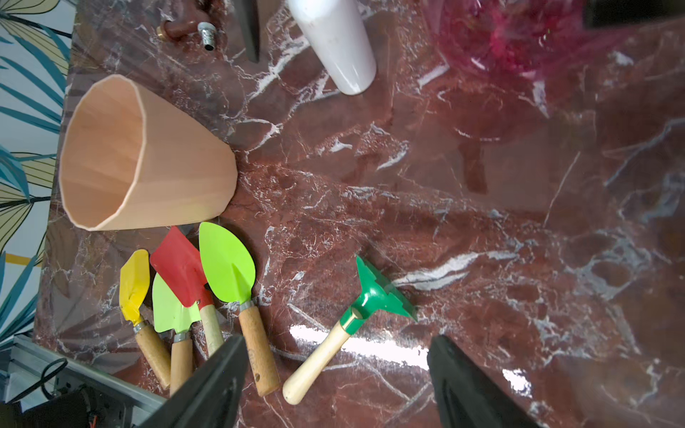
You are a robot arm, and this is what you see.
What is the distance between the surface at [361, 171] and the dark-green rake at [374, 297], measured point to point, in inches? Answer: Roughly 4.6 in in a straight line.
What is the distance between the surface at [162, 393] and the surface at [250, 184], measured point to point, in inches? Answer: Roughly 11.7 in in a straight line.
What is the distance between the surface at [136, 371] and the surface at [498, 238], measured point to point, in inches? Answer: Roughly 19.7 in in a straight line.
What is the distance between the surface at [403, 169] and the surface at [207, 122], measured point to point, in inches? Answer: Roughly 11.3 in in a straight line.
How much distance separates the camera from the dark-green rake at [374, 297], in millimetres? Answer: Approximately 220 mm.
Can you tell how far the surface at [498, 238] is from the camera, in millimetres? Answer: I'd say 203 mm.
